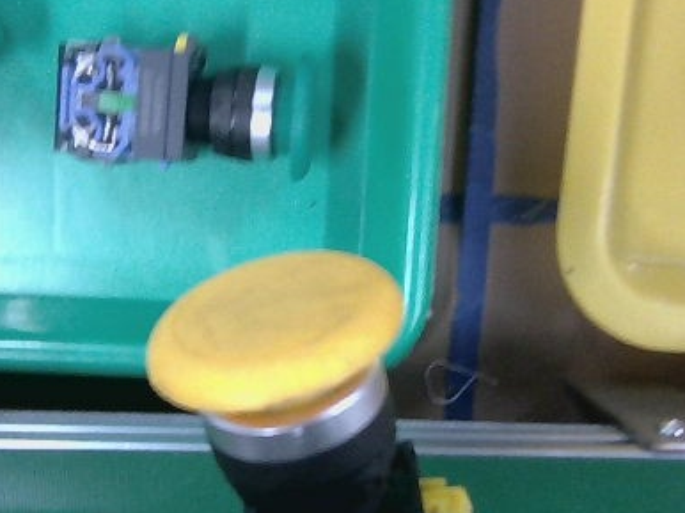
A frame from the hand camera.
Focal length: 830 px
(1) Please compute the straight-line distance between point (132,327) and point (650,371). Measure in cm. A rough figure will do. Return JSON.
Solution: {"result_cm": 18}
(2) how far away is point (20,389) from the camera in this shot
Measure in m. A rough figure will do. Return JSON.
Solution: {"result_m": 0.28}
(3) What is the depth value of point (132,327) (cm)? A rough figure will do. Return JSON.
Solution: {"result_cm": 27}
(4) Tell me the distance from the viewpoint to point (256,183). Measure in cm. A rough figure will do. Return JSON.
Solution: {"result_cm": 28}
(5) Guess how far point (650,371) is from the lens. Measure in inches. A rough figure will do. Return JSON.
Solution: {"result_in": 12}
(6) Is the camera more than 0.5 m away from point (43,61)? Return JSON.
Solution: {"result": false}
